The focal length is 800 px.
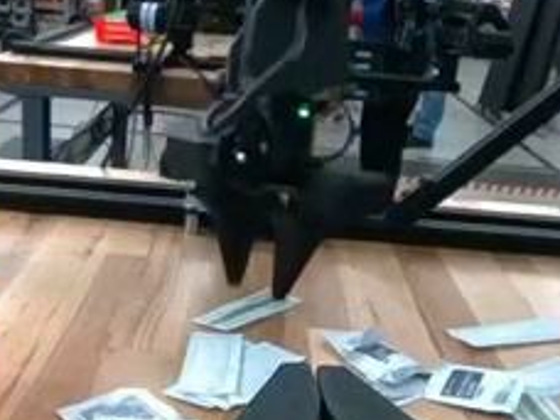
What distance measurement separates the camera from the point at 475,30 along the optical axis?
69.68 inches

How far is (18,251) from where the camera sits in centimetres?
66.0

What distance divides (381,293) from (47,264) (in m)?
0.270

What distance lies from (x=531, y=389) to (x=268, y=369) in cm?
16.7

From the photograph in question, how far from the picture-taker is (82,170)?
2.674ft

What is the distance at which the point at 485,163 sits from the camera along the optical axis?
2.470 ft

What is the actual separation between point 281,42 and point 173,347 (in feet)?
0.672

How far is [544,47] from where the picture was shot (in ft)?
10.709

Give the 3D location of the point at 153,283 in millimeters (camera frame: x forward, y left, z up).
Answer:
(616, 99, -58)

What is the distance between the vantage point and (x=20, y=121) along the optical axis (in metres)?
1.025

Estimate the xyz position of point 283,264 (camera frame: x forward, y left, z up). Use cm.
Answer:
(56.1, -0.2, -3.9)

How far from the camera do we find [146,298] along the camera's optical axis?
1.930ft

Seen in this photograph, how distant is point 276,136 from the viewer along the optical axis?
0.503 meters

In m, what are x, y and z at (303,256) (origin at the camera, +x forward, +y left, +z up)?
(0.559, -0.016, -0.033)

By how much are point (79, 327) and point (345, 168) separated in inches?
8.19

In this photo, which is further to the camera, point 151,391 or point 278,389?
point 151,391

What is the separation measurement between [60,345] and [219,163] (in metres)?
0.157

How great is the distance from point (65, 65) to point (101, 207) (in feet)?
0.901

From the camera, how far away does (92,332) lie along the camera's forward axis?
1.730 ft
